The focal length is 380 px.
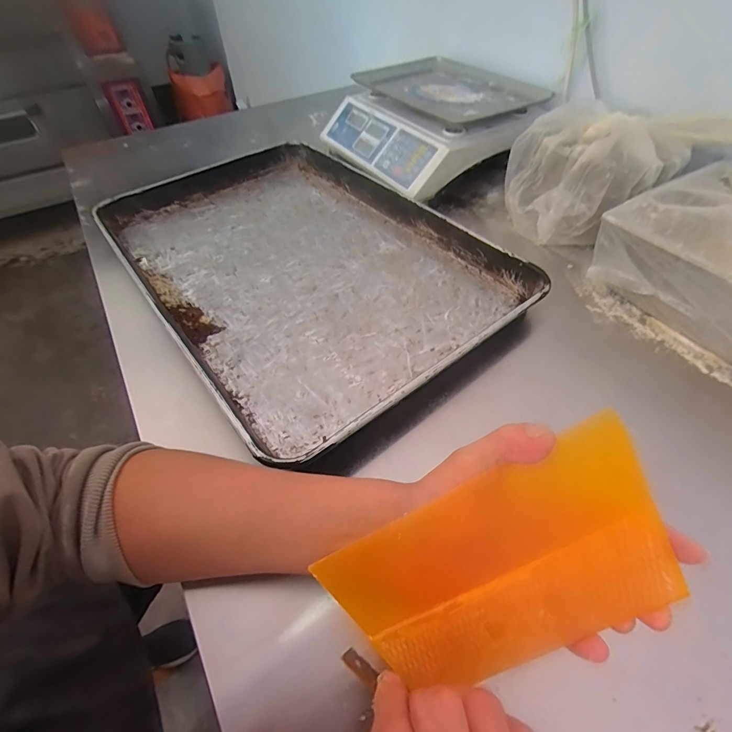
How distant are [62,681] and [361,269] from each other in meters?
0.639

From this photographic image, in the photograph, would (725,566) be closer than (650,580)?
No

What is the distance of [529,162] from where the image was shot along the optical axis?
569 mm

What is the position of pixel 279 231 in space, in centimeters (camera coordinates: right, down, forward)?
(-14.3, -22.2, 62.8)

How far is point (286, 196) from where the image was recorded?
72.0 centimetres

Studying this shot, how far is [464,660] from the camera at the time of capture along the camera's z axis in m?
0.226

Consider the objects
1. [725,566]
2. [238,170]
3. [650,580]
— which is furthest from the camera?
[238,170]

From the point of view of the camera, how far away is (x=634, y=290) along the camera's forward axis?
0.464m

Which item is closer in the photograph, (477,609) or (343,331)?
(477,609)

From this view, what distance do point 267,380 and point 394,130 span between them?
54.3 cm

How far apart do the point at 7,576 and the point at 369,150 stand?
0.773 metres

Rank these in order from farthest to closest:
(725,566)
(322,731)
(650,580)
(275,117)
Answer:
(275,117) > (322,731) > (725,566) > (650,580)

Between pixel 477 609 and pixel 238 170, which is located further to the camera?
pixel 238 170

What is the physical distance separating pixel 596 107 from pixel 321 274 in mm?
453

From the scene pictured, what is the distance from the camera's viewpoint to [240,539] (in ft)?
0.865

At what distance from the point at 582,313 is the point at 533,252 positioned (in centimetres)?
13.4

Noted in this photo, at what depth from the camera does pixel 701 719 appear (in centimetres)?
24.5

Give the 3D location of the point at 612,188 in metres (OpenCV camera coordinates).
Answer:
(0.309, -0.223, 0.477)

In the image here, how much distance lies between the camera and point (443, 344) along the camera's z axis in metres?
0.458

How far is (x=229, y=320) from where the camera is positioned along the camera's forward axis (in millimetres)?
501

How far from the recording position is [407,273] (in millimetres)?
547

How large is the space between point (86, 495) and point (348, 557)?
0.642 ft

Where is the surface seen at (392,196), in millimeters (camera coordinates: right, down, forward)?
(45, -281, 631)
